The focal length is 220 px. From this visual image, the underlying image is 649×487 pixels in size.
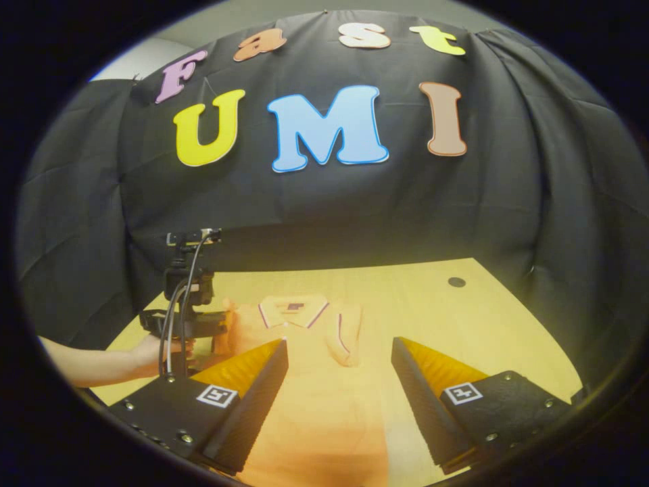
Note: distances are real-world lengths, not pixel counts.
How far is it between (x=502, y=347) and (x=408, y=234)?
0.487 meters

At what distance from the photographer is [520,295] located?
0.625 metres

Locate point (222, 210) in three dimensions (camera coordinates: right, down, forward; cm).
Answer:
(-35.7, -13.1, 69.3)

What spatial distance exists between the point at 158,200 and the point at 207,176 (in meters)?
0.290

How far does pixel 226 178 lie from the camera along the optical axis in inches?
25.91

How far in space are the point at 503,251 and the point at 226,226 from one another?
1046 mm

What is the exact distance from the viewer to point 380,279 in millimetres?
620

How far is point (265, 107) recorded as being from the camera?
22.45 inches

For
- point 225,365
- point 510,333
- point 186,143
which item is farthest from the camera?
point 186,143

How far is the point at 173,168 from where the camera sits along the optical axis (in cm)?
64.9

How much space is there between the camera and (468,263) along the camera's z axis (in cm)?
62.9

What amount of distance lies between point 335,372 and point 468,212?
26.71 inches

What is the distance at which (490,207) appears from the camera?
59.0cm

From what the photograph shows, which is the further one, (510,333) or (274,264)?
(274,264)

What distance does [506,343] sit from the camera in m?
0.279

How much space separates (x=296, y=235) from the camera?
0.700m

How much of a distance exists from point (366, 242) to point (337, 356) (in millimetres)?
433

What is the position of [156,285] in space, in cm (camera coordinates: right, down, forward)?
(-67.3, 18.1, 65.2)

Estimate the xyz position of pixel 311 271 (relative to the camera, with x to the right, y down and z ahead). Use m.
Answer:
(-0.044, 0.105, 0.708)

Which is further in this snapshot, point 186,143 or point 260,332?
point 186,143

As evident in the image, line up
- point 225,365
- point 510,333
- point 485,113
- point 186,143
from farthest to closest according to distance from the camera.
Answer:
point 186,143
point 485,113
point 510,333
point 225,365

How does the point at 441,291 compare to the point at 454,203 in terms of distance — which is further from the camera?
the point at 454,203

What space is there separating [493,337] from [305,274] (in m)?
0.580
